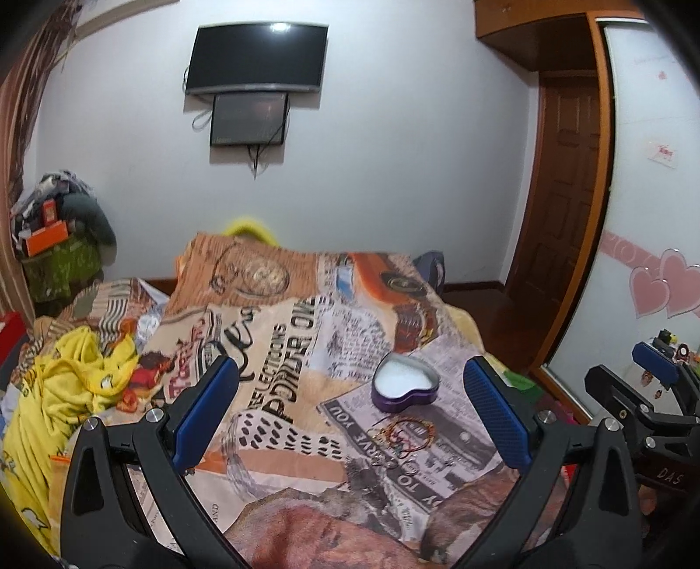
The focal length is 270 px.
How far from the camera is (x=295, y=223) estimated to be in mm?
1478

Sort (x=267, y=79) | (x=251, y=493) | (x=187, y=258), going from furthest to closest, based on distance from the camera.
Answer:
(x=267, y=79)
(x=187, y=258)
(x=251, y=493)

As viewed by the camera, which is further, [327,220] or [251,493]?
[327,220]

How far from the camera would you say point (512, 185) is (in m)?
1.79

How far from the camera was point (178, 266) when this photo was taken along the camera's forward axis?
2.203 feet

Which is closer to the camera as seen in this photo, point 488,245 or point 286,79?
point 286,79

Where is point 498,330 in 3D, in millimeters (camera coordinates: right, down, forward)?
(999, 325, 1620)

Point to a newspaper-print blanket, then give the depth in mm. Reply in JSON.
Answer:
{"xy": [280, 350], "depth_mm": 423}

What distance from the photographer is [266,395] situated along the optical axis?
0.30m

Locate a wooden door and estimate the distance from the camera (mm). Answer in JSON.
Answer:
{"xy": [565, 193], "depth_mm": 1412}

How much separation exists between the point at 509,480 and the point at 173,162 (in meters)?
1.70

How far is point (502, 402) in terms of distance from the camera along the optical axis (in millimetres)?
75

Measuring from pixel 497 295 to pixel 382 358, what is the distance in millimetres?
2042

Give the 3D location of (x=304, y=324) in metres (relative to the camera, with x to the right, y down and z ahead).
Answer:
(-0.083, 0.074, 0.470)

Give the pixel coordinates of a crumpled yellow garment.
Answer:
(66, 385)

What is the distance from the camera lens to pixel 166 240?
127.8 cm

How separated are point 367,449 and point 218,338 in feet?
0.95

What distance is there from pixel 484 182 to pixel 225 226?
1758 mm

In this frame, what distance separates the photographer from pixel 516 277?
1972mm

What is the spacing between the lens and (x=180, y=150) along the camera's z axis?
3.613ft
